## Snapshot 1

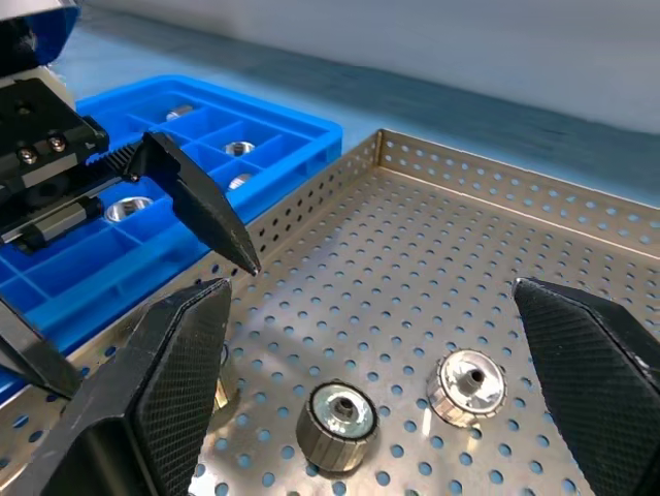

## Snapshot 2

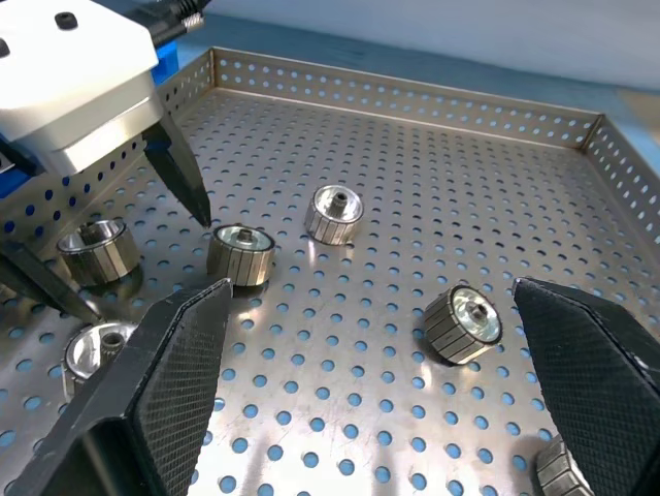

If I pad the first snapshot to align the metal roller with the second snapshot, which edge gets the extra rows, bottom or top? Bottom.
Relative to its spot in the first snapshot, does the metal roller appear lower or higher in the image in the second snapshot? Higher.
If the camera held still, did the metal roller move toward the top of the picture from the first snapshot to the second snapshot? Yes.
